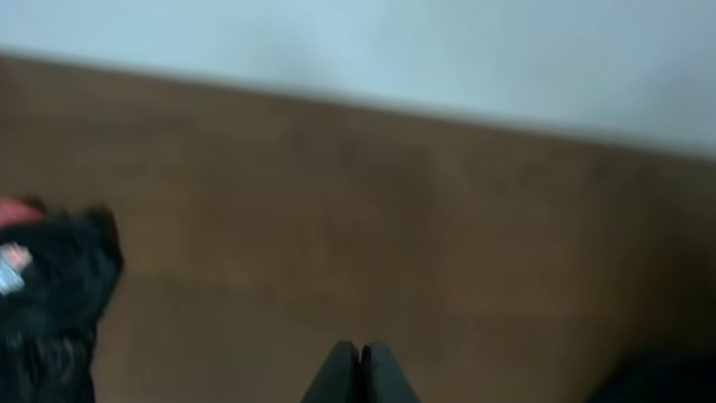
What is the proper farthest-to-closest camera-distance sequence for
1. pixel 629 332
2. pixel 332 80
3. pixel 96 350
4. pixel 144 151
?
pixel 332 80 → pixel 144 151 → pixel 629 332 → pixel 96 350

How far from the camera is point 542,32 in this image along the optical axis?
0.609 meters

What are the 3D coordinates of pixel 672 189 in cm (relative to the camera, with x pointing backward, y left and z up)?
(-73.2, -55.2, 2.2)

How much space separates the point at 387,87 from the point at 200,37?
0.310 m

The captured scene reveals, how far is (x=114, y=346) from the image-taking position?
52.8 cm

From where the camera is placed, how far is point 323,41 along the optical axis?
25.93 inches

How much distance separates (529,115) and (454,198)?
230 millimetres

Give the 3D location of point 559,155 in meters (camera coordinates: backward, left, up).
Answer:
(-0.743, -0.355, 0.081)

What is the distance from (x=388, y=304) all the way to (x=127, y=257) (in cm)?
36.7

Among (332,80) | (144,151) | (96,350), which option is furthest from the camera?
(332,80)

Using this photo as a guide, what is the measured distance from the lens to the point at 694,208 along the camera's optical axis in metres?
0.717

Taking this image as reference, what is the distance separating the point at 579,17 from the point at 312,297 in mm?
532

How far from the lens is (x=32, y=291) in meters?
0.511

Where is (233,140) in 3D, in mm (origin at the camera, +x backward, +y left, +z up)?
(-692, 202, 98)

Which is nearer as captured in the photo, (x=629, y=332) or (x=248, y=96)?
(x=629, y=332)

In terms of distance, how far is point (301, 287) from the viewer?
587 millimetres

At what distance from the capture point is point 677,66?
63.6cm

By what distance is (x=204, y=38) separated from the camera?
675 mm

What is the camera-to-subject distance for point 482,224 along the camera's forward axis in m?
0.663

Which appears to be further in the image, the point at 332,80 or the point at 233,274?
the point at 332,80

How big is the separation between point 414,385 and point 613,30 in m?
0.559

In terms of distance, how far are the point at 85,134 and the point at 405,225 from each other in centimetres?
52.3

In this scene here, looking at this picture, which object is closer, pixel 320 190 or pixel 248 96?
pixel 320 190
